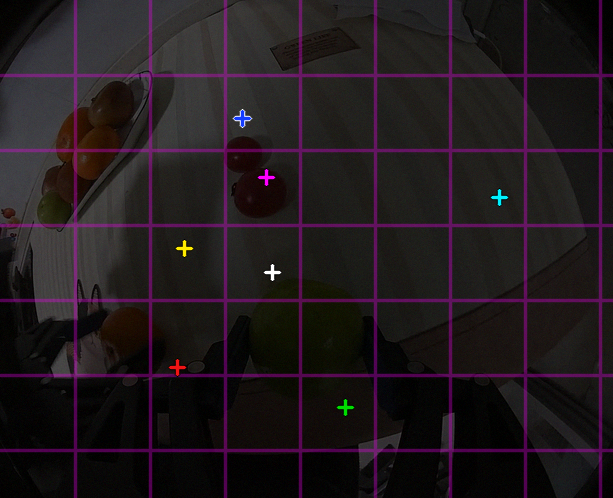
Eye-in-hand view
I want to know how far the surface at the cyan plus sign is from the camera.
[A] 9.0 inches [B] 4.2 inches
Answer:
[B] 4.2 inches
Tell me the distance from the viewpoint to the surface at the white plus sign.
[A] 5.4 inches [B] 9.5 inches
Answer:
[A] 5.4 inches
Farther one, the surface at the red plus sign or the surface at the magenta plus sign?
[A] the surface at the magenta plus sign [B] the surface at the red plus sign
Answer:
[B] the surface at the red plus sign
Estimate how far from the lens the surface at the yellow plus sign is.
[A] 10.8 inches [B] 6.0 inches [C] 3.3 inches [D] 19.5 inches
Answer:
[B] 6.0 inches
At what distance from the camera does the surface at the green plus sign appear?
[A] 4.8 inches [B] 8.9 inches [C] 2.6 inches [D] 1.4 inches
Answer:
[A] 4.8 inches
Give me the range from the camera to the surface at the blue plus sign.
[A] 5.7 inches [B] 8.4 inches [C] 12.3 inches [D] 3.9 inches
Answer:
[A] 5.7 inches
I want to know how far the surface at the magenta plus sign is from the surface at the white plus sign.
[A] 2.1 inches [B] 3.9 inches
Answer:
[A] 2.1 inches
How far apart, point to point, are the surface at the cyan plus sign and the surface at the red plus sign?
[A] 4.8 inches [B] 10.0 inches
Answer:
[B] 10.0 inches
